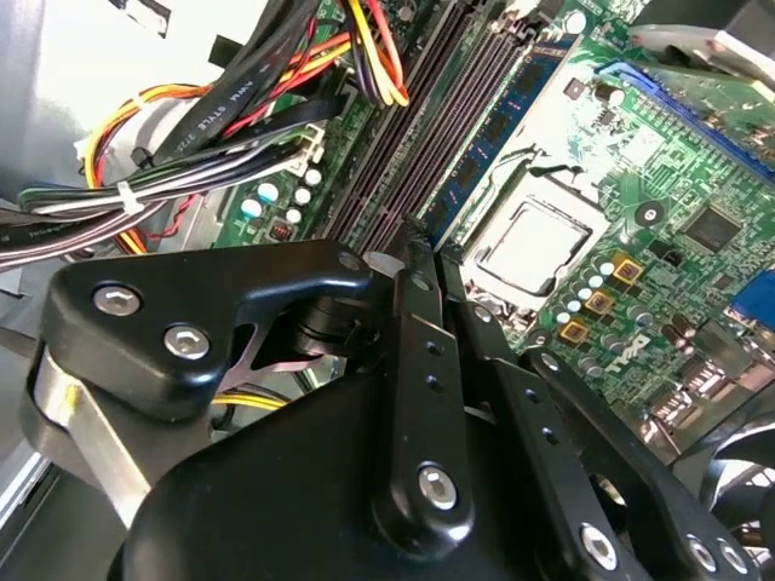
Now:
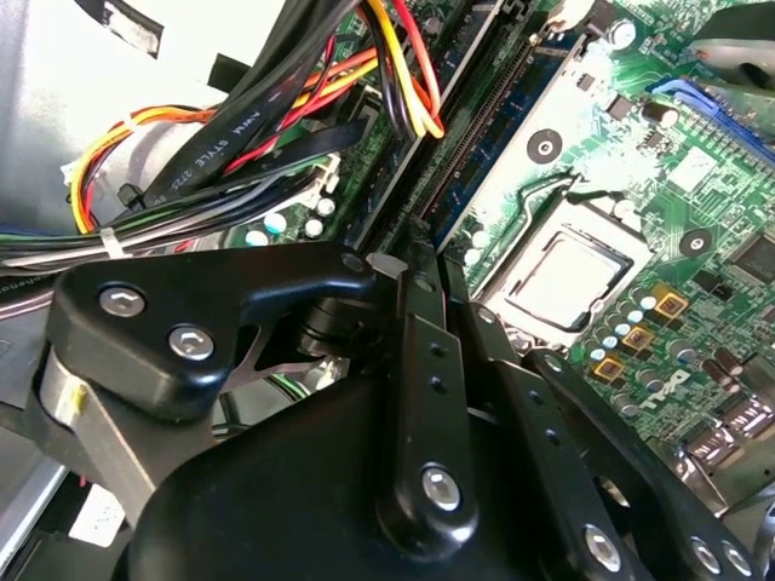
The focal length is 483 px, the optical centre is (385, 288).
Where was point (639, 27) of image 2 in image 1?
[589, 16]
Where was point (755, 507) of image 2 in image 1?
[700, 453]
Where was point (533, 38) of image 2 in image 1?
[495, 25]
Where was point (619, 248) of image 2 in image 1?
[579, 218]
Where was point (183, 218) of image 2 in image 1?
[189, 174]
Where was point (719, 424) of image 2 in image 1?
[680, 387]
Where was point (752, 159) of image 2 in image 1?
[696, 136]
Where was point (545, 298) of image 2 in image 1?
[513, 264]
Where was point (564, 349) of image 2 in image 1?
[533, 313]
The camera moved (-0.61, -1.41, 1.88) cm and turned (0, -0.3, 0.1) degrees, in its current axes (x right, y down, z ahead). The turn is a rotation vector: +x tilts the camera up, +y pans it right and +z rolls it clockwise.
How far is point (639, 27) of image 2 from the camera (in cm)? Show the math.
Same point in image 1: (589, 16)
Lens distortion: small
Corrected for the turn = (589, 16) rotated by (0, 0.3, -0.1) degrees = (592, 15)
Shift in x = 592 - 639 = -47 px
Pixels from centre = 592 - 385 = 207 px
Depth = (focal length · move right - pixels from centre · move ahead) / shift = (483 · (-0.61) - 207 · 1.88) / (-47) = (-294.63 - 389.16) / (-47) = -683.79 / (-47) = 14.5 cm
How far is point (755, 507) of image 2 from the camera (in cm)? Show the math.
Same point in image 1: (700, 453)
Lens distortion: small
Corrected for the turn = (700, 453) rotated by (0, 0.3, -0.1) degrees = (704, 453)
Shift in y = 453 - 507 = -54 px
Pixels from centre = 453 - 288 = 165 px
Depth = (focal length · move down - pixels from centre · move ahead) / shift = (483 · (-1.41) - 165 · 1.88) / (-54) = (-681.03 - 310.2) / (-54) = -991.23 / (-54) = 18.4 cm
